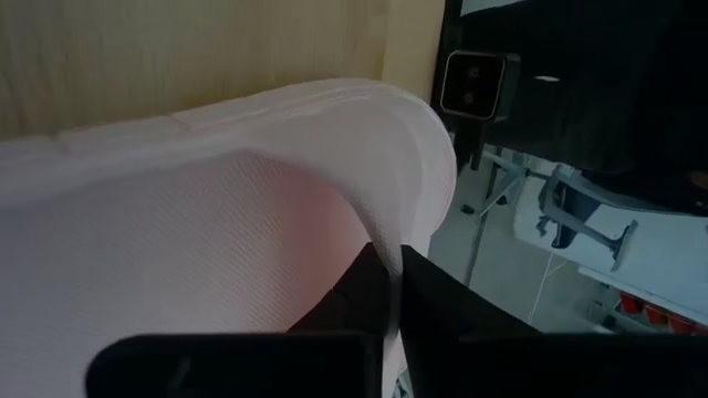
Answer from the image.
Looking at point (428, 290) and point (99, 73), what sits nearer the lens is point (428, 290).
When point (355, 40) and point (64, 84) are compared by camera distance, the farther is point (355, 40).
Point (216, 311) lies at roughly 14.7 centimetres from the camera.
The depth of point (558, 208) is 173.3 centimetres.
